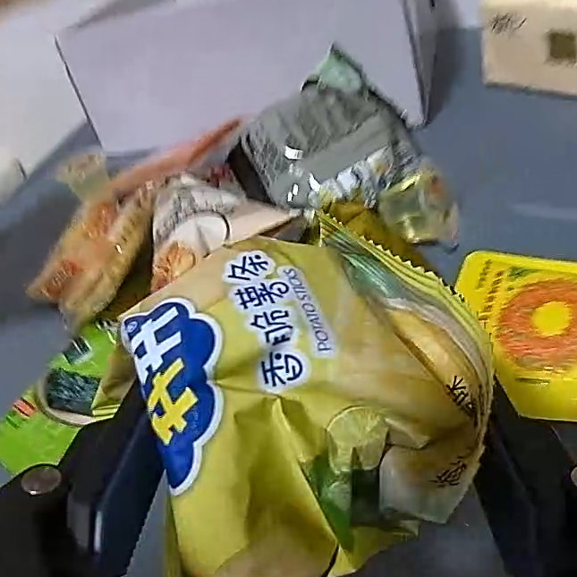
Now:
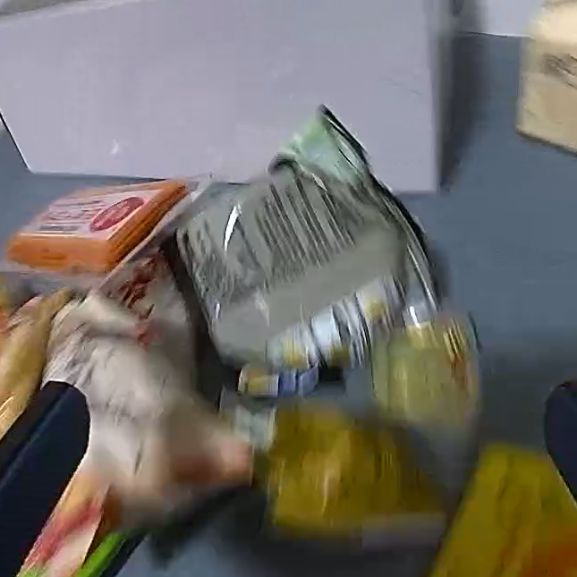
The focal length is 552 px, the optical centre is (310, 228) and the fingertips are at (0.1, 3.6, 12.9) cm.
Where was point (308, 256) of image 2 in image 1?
[331, 137]
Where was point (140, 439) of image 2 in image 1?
[229, 223]
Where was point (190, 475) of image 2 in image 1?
[263, 233]
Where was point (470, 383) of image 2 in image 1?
[453, 221]
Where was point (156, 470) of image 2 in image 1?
[240, 237]
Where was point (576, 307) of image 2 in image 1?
[530, 178]
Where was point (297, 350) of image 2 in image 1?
[329, 195]
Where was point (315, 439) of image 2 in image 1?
[343, 217]
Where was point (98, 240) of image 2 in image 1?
[180, 155]
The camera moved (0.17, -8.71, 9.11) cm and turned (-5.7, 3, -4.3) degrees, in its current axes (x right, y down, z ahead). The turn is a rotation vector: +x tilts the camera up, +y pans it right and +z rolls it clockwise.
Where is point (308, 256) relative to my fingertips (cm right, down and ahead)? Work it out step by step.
Match in image 1: (331, 137)
Lens distortion: small
With the camera's turn undone = (331, 137) rotated by (5.7, -3, 4.3) degrees = (311, 80)
Parallax in y = 80 − 256 = -176 px
Pixels from centre = 80 − 228 = -148 px
Depth = (focal length × move down − pixels from centre × move ahead) ÷ parallax = (552 × (-8.71) − (-148) × 9.11) ÷ (-176) = (-4807.92 − (-1348.28)) ÷ (-176) = -3459.64 ÷ (-176) = 19.7 cm
Right of the camera = (x − centre x) × depth ÷ focal length = (308 − 310) × 19.7 ÷ 552 = -0.1 cm
Down from the camera = (y − centre y) × depth ÷ focal length = (256 − 228) × 19.7 ÷ 552 = 1.0 cm
From the fingertips = (right, down, depth) − fingertips = (-0.1, 1.0, 19.7) − (0.1, 3.6, 12.9) = (-0.2, -2.6, 6.8) cm
Is that point where the fingertips would close? no
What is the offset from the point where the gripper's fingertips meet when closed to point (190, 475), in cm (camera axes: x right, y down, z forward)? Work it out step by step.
Match in image 1: (263, 233)
Lens distortion: noticeable, but triangulation still works here
With the camera's turn undone = (263, 233) rotated by (5.7, -3, 4.3) degrees = (235, 173)
Parallax in y = 173 − 475 = -302 px
Pixels from centre = 173 − 228 = -55 px
Depth = (focal length × move down − pixels from centre × move ahead) ÷ parallax = (552 × (-8.71) − (-55) × 9.11) ÷ (-302) = (-4807.92 − (-501.05)) ÷ (-302) = -4306.87 ÷ (-302) = 14.3 cm
Right of the camera ≈ -3.4 cm
Down from the camera ≈ 7.0 cm
From the fingertips = (right, down, depth) − fingertips = (-3.4, 7.0, 14.3) − (0.1, 3.6, 12.9) = (-3.5, 3.4, 1.4) cm
Is that point where the fingertips would close? no
